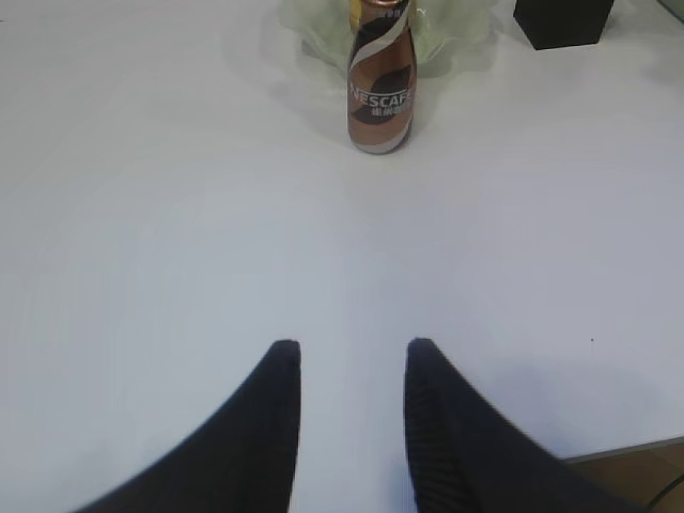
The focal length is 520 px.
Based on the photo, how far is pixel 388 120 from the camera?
1.439 ft

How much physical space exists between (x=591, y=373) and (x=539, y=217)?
132 mm

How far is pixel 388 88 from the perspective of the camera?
41.5 cm

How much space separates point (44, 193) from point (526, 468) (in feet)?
1.554

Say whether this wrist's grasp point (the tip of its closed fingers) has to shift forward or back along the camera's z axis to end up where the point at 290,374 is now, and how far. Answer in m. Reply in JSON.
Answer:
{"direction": "back", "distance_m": 0.019}

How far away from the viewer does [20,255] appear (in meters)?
0.409

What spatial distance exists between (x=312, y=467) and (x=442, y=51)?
1.425 ft

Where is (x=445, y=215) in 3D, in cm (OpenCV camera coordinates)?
(8.3, -2.0, 42.7)

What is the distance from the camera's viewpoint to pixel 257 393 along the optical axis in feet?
0.303

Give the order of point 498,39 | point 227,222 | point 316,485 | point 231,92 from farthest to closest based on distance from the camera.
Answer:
point 498,39 → point 231,92 → point 227,222 → point 316,485

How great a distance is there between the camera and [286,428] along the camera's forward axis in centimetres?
9.9

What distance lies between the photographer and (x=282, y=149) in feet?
1.568

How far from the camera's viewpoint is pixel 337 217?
42.8 centimetres

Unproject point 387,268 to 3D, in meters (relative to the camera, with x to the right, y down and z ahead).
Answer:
(0.034, 0.022, 0.396)

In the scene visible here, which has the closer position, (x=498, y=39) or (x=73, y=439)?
(x=73, y=439)

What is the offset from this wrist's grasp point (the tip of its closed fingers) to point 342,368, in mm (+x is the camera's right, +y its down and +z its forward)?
(-2, 54, 229)

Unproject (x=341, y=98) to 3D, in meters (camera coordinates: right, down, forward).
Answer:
(-0.001, -0.139, 0.521)

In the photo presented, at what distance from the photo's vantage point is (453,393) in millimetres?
92

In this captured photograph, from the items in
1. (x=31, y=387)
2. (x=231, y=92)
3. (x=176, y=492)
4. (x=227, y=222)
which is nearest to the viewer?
(x=176, y=492)

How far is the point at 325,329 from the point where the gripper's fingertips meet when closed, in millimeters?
248

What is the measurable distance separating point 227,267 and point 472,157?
235 mm

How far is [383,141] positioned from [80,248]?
26.1cm

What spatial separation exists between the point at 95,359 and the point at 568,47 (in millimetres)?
542

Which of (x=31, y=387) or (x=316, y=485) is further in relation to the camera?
(x=31, y=387)

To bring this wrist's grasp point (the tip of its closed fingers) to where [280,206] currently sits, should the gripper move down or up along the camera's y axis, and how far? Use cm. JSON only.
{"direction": "up", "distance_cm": 5.9}

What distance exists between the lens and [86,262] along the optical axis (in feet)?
1.329

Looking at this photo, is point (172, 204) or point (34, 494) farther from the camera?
point (172, 204)
